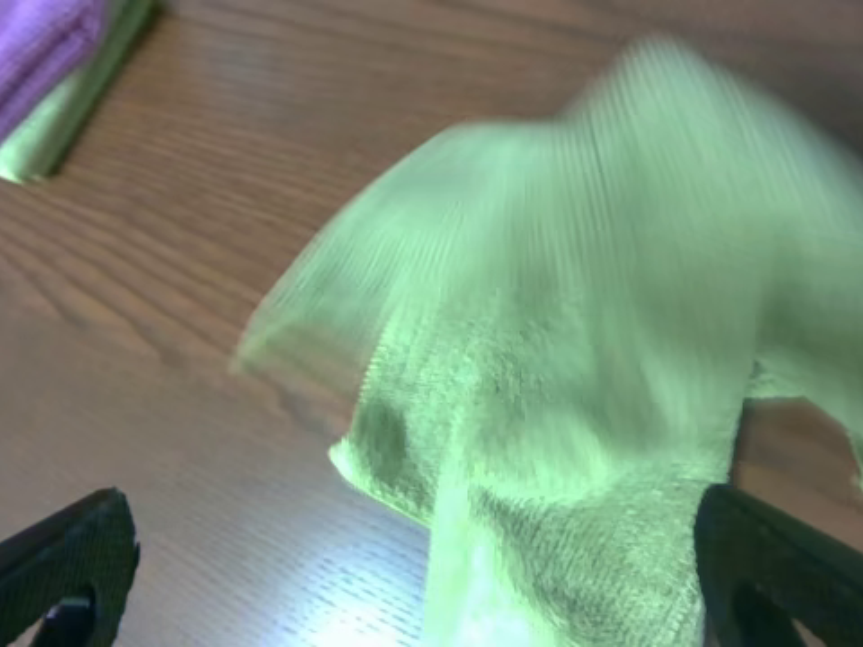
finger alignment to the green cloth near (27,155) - Left 233 millimetres, up 16 millimetres
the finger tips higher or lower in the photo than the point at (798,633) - Higher
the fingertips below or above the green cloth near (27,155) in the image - Below
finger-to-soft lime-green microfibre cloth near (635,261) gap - 164 millimetres
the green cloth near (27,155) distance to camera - 355 millimetres
